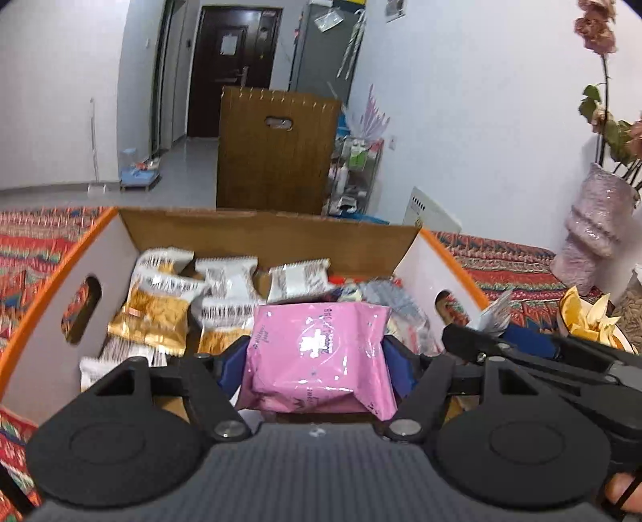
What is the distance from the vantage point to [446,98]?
106.7 centimetres

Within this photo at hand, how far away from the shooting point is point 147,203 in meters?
2.020

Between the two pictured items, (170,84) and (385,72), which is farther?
(170,84)

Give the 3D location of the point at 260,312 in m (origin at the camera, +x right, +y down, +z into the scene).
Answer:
(-0.030, 0.023, 0.151)

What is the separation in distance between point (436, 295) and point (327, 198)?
1811mm

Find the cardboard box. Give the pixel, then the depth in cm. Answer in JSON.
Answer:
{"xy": [261, 231], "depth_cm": 28.9}

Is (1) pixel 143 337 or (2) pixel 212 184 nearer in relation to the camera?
(1) pixel 143 337

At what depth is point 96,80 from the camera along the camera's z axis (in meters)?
1.550

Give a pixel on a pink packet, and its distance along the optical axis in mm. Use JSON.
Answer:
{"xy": [319, 353], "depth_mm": 130}

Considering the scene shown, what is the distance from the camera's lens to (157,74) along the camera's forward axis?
2424 millimetres

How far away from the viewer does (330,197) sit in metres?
1.966

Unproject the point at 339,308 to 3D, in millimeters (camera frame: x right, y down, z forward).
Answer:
(10, 20, 148)

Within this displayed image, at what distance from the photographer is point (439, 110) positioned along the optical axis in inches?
44.14

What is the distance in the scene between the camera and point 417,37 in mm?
1230

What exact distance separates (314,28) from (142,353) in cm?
285.3

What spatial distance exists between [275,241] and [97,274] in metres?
0.173

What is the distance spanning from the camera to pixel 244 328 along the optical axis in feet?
0.725

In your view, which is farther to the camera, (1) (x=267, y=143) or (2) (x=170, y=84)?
(2) (x=170, y=84)

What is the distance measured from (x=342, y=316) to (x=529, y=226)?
0.814 m
